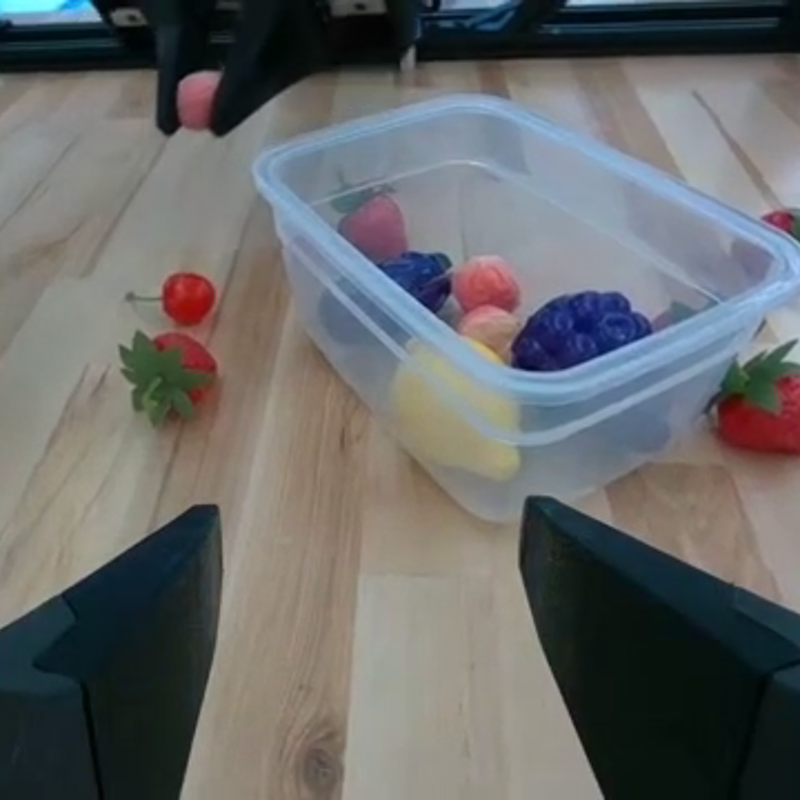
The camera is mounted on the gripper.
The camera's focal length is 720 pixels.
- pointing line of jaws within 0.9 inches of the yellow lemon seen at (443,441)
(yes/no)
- No.
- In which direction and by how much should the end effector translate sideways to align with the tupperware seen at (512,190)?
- Estimate: 3.2 inches right.
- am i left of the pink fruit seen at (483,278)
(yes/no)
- Yes.
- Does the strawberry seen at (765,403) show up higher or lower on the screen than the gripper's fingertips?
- In the picture, the strawberry seen at (765,403) appears higher than the gripper's fingertips.
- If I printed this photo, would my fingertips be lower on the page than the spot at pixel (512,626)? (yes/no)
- No.
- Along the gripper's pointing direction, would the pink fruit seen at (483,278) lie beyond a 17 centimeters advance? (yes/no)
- Yes.
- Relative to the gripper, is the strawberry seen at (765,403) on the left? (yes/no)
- No.
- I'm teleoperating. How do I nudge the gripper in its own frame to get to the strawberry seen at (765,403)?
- Shift 6.1 inches right, 1.2 inches down and 5.7 inches forward.
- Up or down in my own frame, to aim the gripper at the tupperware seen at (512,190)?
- For pointing at the tupperware seen at (512,190), the required vertical shift in the end effector's frame is up.
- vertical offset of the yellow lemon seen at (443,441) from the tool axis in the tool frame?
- Move 1.4 inches down.
